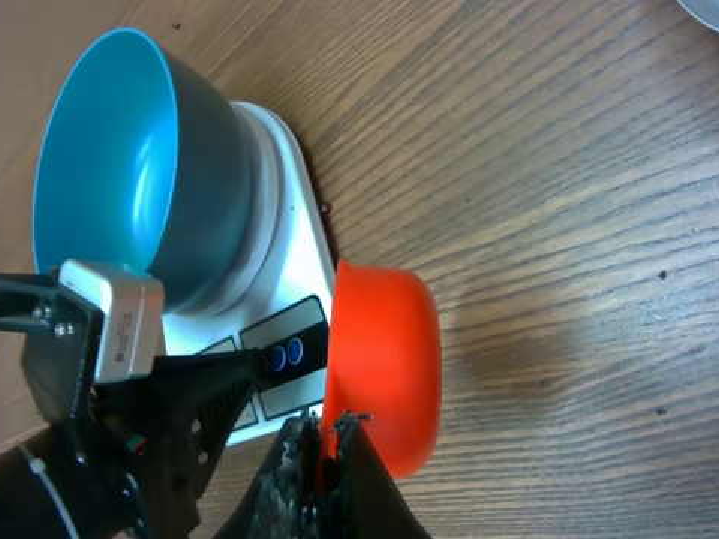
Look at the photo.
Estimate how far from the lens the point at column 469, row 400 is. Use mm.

That's 231 mm.

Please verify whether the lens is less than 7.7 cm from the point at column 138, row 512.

No.

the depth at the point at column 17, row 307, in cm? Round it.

Roughly 18 cm from the viewpoint.

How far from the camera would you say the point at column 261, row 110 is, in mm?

It's roughly 304 mm from the lens.

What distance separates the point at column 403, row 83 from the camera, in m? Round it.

Close to 0.27 m.

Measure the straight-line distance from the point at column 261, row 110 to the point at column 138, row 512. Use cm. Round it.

Close to 23 cm.

